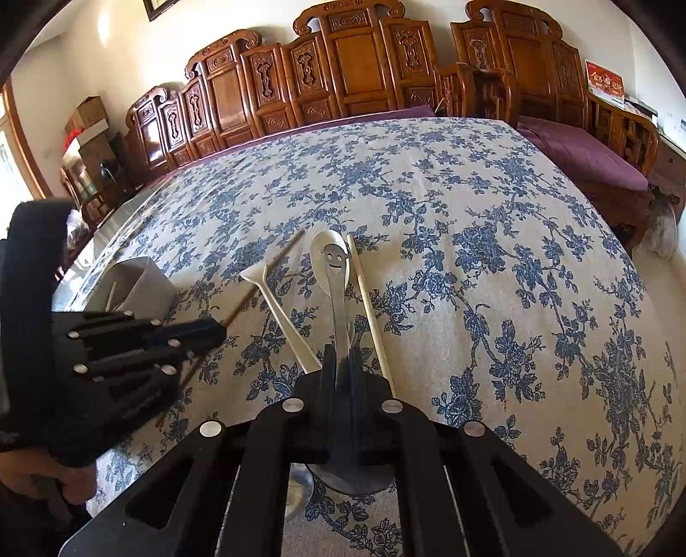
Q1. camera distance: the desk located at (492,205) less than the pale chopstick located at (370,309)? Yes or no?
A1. No.

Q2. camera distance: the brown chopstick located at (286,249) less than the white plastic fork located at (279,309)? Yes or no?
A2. No.

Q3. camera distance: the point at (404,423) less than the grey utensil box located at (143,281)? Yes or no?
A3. Yes.

